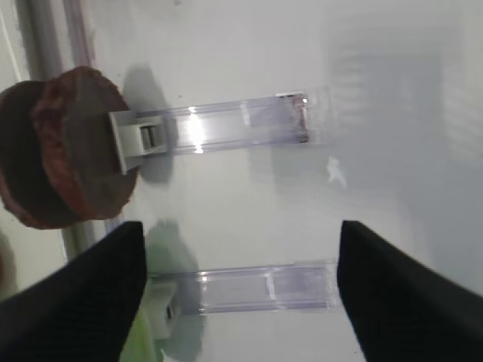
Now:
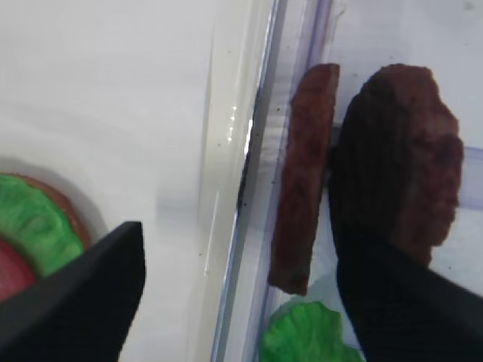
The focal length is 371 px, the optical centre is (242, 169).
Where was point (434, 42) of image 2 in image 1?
[164, 36]
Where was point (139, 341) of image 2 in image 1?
hidden
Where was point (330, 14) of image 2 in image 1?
[87, 39]
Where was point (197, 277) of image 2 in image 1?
[60, 245]
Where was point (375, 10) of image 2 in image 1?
[115, 27]
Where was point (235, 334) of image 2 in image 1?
hidden
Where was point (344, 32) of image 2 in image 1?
[100, 48]
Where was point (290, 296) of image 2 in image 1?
hidden
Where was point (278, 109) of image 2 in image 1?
hidden
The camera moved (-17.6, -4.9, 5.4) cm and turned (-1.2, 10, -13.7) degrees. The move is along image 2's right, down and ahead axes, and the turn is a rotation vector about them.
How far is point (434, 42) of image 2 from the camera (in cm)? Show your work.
Match in image 1: (164, 36)
Lens distortion: small
With the camera's turn undone = (164, 36) rotated by (1.2, -10, 13.7) degrees = (130, -3)
Shift in x = 130 − 434 = -304 px
Pixels from centre = 130 − 242 = -112 px
Depth = (focal length × move right − pixels from centre × move ahead) ÷ shift = (371 × (-17.6) − (-112) × 5.4) ÷ (-304) = (-6529.6 − (-604.8)) ÷ (-304) = -5924.8 ÷ (-304) = 19.5 cm
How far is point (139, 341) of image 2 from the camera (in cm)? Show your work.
Match in image 1: hidden, so can't triangulate
Estimated depth ≈ 21.7 cm
